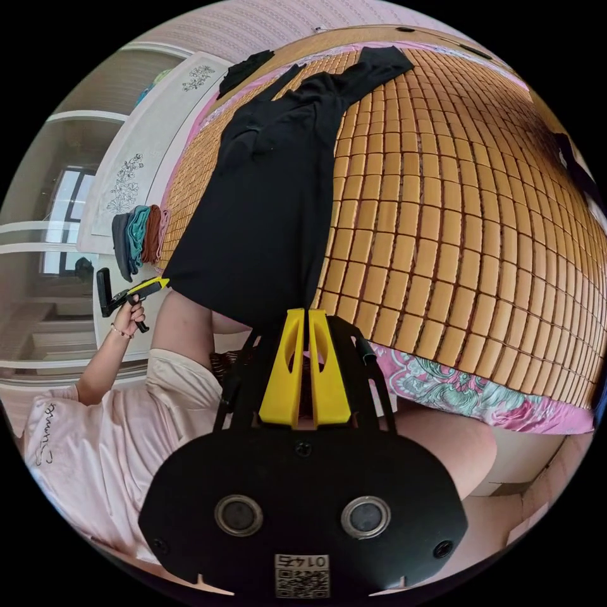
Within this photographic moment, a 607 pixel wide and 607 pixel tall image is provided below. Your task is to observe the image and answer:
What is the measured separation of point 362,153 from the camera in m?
0.16

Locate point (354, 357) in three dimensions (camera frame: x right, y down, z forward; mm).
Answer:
(24, 23, 81)

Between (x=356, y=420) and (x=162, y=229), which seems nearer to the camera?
(x=356, y=420)

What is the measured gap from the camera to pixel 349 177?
0.17 meters

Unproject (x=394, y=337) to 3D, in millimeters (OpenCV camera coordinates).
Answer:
(85, 26, 153)

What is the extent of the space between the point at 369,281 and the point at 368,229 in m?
0.05

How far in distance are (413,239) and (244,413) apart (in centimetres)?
17.8

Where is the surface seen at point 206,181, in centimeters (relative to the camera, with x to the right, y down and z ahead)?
(-25.9, -33.6, 35.4)

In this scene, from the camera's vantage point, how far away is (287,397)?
6.5 centimetres

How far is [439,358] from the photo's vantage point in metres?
0.13

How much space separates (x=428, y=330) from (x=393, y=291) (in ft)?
0.16

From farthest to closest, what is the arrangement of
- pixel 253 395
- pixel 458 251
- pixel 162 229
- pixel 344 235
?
1. pixel 162 229
2. pixel 344 235
3. pixel 458 251
4. pixel 253 395

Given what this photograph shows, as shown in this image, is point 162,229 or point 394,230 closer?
point 394,230

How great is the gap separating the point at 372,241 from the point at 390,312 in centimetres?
7.2

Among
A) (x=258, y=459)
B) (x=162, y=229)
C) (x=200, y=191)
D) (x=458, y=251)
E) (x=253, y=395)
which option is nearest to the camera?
(x=258, y=459)

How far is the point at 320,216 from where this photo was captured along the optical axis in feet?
0.64

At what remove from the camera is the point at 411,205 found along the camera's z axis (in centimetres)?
13.4

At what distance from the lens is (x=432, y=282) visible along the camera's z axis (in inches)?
5.16

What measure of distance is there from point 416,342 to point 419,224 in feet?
0.35

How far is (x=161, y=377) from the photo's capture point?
276mm

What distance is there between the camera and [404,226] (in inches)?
5.53

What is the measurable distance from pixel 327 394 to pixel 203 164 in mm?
659

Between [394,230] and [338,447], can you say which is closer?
[338,447]
